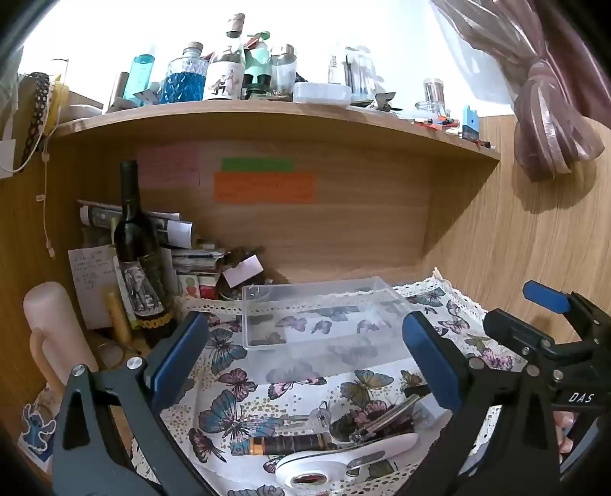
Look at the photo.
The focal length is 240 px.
more distant: point (458, 178) or point (206, 263): point (458, 178)
viewer distance to point (160, 180) (meters): 0.393
distance from camera to point (384, 361) (meters): 0.302
point (181, 399) camera distance (meters): 0.212
point (333, 178) depth from viewpoint (meters): 0.477
spatial distance point (358, 53) to point (181, 399) (meters): 0.670
